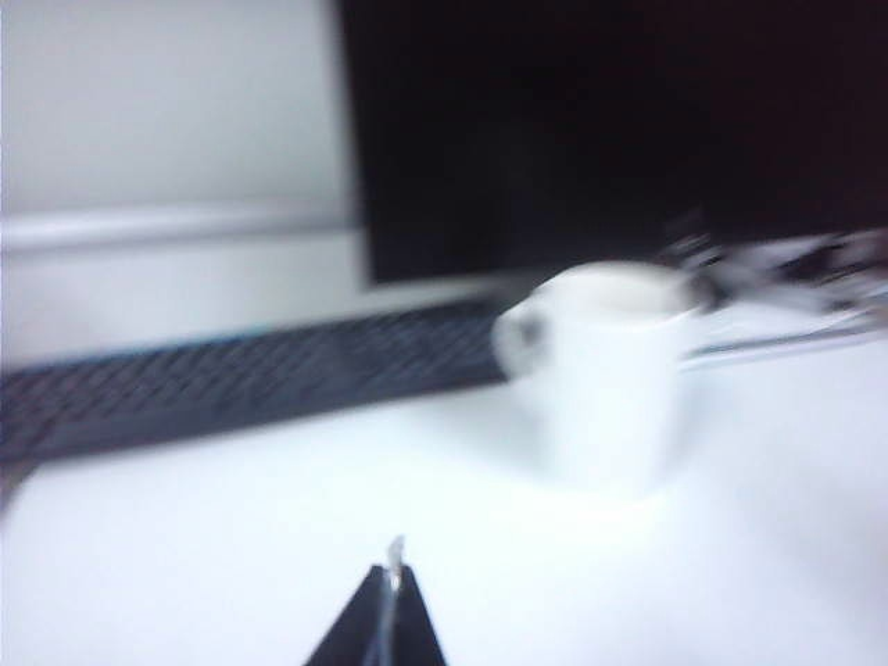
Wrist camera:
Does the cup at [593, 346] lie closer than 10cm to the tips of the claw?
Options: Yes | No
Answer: No
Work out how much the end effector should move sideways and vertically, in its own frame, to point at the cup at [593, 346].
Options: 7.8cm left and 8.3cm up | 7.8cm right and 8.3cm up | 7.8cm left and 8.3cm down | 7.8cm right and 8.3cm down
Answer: 7.8cm right and 8.3cm down
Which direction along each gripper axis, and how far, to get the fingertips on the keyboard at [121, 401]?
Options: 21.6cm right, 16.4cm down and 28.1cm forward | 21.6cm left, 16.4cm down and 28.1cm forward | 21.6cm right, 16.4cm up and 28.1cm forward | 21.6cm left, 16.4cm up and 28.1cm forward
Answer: 21.6cm left, 16.4cm down and 28.1cm forward
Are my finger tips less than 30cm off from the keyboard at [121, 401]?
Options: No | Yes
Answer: No
